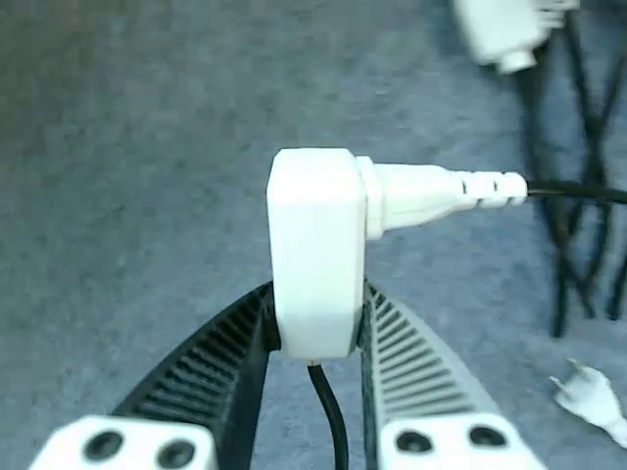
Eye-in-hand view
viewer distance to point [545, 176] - 8.2in
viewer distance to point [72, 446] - 2.8in
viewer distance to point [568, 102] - 7.9in
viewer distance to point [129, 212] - 10.7in
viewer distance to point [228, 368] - 3.8in
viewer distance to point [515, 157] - 8.2in
